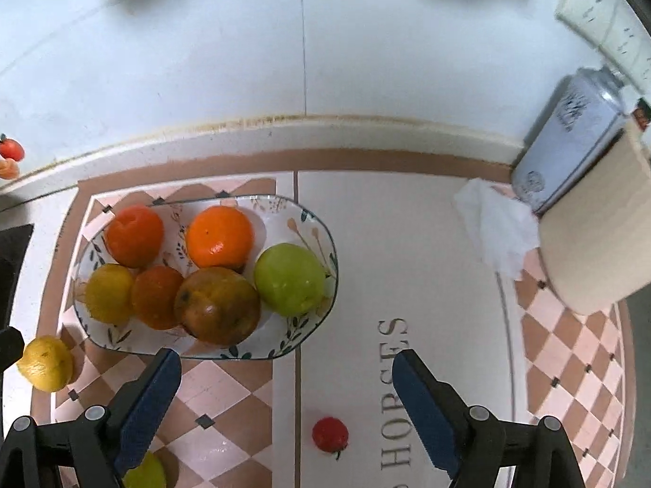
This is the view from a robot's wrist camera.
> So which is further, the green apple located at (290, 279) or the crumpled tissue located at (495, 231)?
The crumpled tissue.
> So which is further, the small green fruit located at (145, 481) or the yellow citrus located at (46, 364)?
The yellow citrus.
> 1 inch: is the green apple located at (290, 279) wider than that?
Yep.
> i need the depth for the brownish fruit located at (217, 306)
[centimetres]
19.9 centimetres.
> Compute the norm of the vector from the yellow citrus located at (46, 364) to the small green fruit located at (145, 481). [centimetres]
15.1 centimetres.
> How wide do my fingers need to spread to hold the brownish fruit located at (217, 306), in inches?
2.6 inches.
